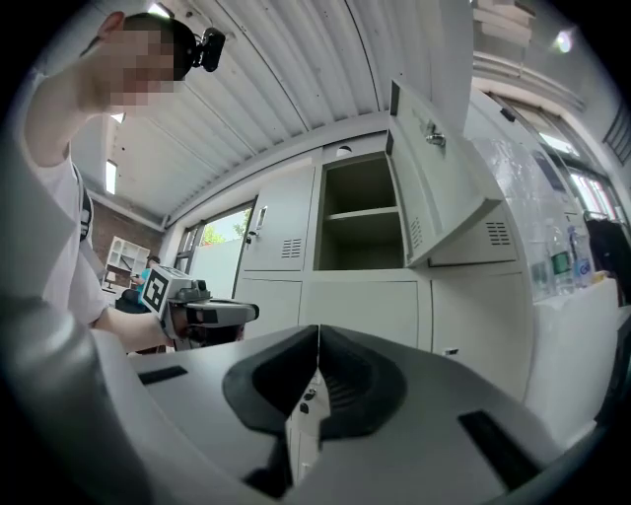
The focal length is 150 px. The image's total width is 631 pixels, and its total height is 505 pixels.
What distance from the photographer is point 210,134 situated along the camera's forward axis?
123.8cm

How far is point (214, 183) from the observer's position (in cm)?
193.4

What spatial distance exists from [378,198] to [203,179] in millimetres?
2649

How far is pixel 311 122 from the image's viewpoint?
1.226m

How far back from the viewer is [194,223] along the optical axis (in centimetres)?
276.4

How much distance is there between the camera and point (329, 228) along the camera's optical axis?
1.828 ft

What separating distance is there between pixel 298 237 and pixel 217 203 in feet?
7.821

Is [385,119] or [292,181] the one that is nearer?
[292,181]

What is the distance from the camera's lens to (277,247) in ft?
1.620

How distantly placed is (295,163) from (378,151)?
3.858 feet

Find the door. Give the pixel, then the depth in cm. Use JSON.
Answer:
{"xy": [438, 187], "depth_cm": 19.1}

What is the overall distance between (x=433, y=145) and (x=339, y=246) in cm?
58.2

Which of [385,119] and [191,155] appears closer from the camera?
[385,119]

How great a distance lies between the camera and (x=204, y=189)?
6.820 feet

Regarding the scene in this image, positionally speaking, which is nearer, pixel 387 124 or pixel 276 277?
pixel 276 277

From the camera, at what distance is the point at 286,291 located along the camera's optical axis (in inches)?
16.66

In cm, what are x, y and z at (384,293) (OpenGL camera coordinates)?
(14.8, -9.2, -31.4)

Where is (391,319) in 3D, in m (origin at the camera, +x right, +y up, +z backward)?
(0.159, -0.144, -0.289)
